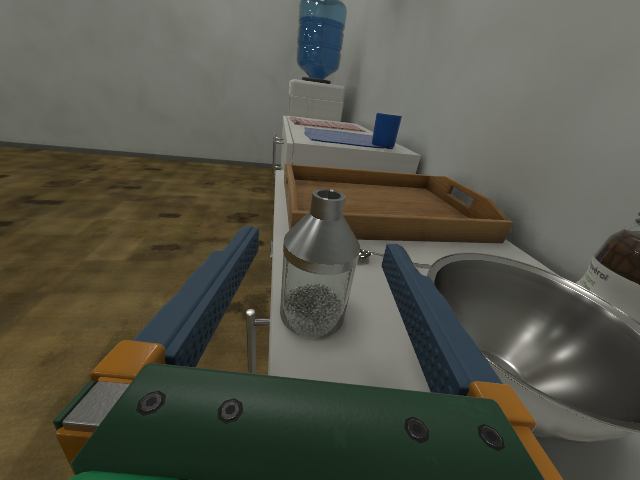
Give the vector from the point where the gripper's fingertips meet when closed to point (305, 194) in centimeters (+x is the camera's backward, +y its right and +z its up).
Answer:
(-39.9, -3.3, 10.4)

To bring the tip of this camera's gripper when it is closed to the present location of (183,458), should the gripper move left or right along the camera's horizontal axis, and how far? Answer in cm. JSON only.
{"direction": "left", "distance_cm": 2.4}

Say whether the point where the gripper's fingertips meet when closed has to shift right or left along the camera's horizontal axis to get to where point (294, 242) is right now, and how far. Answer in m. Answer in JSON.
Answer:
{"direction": "left", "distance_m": 0.022}

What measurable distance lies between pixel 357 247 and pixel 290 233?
59mm

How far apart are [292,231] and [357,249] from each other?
0.058 m

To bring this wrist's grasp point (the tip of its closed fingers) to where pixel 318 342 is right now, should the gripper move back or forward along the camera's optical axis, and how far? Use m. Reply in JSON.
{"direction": "forward", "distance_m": 0.080}

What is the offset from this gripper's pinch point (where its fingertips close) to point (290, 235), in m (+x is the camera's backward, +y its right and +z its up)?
(-0.054, -0.026, 0.008)

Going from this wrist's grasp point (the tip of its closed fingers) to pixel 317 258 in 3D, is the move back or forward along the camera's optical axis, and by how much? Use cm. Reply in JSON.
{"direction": "forward", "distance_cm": 3.6}

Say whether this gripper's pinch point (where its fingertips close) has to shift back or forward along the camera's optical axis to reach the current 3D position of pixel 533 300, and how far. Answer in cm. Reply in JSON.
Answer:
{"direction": "forward", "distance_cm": 8.4}

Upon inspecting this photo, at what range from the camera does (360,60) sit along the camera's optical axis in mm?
1513

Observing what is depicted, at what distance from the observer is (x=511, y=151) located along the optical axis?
0.521 m

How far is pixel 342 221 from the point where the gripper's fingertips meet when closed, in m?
0.054

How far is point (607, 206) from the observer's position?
0.368m

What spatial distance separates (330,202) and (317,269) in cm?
5.4

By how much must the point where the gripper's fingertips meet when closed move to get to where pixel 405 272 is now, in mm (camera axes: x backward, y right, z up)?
(35, 43, -12)

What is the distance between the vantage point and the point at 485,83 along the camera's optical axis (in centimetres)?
59.2

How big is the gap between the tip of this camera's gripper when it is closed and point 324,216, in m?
0.045

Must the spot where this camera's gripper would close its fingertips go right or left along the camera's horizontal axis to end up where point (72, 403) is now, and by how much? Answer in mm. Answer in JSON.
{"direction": "left", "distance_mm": 55}

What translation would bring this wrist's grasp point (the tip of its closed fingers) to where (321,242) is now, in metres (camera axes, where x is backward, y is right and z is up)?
(-0.037, 0.000, 0.003)

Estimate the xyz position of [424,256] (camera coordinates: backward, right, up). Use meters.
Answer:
(-0.414, 0.166, -0.026)
